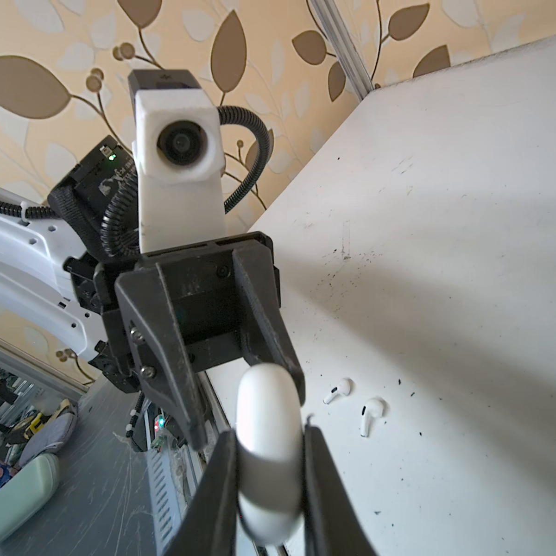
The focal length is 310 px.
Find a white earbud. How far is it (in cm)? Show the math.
Location: (373, 410)
Opposite edges: (361, 427), (380, 400)
Apparent span = √((380 − 361)² + (427 − 400)²) = 33 px
True span ≈ 2.9 cm
Depth = focal length × true span / apparent span = 310 × 2.9 / 33 = 27.2 cm
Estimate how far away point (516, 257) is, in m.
0.296
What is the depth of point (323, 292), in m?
0.438
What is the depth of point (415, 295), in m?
0.341
